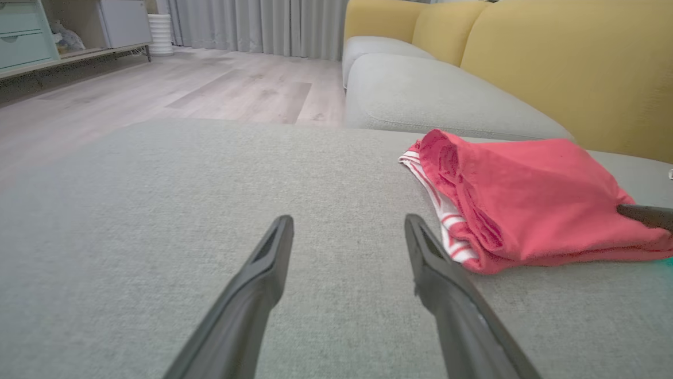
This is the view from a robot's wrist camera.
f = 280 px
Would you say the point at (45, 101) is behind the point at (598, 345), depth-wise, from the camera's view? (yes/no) yes
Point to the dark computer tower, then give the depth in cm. dark computer tower not found
